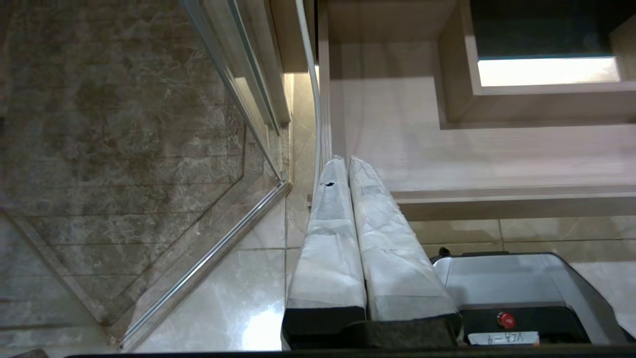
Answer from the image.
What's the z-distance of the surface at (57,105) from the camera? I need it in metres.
0.886 metres
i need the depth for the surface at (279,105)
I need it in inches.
30.2 inches
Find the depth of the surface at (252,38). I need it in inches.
20.8 inches
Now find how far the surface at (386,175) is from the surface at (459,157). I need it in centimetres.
15.4 centimetres
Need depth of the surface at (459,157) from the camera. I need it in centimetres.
63.2 centimetres
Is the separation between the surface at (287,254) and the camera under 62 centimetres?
No
